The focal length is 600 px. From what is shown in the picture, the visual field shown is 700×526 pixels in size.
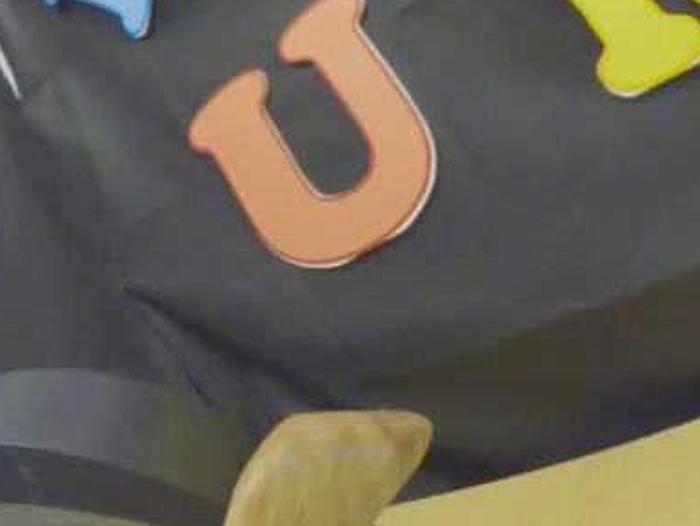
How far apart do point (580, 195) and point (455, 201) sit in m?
0.142

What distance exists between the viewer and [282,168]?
783mm

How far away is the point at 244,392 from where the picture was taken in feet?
3.168

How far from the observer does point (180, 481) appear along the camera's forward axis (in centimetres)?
12.4

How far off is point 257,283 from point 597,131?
1.712 feet

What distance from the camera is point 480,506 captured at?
0.662 metres

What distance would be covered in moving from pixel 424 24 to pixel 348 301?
0.403m

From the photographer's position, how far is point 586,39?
515 mm

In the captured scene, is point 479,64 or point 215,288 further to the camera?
point 215,288

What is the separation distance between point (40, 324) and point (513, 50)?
2.851 ft

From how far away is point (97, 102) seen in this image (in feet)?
3.129

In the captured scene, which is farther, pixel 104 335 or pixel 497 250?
pixel 104 335

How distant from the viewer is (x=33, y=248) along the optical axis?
945mm

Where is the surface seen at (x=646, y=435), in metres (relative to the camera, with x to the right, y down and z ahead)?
(0.373, 0.215, 0.646)

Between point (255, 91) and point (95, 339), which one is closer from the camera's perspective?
point (255, 91)

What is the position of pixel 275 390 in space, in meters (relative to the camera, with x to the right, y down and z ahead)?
(-0.118, 0.230, 0.942)

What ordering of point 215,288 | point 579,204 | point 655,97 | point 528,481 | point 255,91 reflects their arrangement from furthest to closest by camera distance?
point 215,288 → point 255,91 → point 528,481 → point 579,204 → point 655,97

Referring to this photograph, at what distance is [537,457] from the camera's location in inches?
29.04

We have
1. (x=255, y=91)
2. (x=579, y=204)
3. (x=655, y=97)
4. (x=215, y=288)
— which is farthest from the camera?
(x=215, y=288)

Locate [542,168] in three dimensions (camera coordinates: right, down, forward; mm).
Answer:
(197, -115, 590)

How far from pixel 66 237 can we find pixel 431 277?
2.109 feet

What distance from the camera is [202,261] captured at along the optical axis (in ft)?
2.969

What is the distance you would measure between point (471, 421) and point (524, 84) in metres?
0.481
